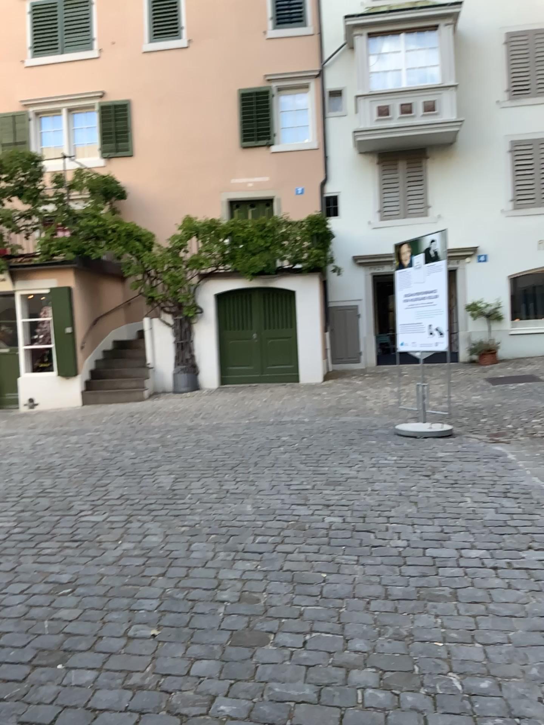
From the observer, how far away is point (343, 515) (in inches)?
160

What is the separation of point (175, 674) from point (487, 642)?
126cm

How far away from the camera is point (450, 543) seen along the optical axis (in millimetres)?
3500

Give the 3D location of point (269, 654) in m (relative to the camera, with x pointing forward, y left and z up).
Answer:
(2.44, 0.01, -1.21)

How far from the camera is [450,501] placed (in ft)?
13.9

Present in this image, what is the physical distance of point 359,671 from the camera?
229 cm

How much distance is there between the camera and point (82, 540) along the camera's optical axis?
380cm

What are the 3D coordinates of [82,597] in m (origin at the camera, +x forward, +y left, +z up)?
(3.00, 0.94, -1.21)

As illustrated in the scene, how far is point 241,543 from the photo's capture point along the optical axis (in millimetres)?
3633

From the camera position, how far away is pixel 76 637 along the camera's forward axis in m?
2.62

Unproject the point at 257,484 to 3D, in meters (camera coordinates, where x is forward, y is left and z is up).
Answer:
(4.92, 0.11, -1.06)

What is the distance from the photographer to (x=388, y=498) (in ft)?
14.4

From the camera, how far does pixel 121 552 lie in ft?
11.7

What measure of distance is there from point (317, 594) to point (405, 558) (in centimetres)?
66
